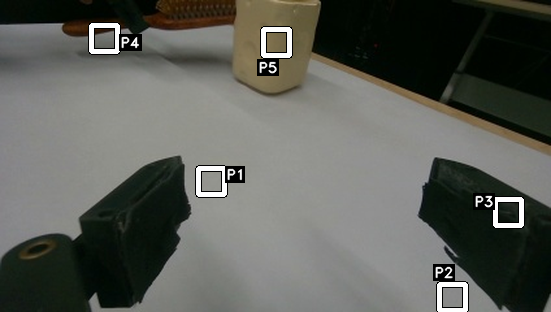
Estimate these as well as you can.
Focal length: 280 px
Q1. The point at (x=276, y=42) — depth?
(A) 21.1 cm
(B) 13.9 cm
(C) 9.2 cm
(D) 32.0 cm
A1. D

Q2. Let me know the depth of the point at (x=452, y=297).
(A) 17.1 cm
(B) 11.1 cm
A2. A

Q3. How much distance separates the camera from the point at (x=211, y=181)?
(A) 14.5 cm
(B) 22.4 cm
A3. B

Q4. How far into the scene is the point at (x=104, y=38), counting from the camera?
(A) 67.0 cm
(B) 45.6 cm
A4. B

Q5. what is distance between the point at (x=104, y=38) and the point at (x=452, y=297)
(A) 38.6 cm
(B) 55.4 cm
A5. B

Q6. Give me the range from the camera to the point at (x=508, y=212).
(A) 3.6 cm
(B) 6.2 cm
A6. B

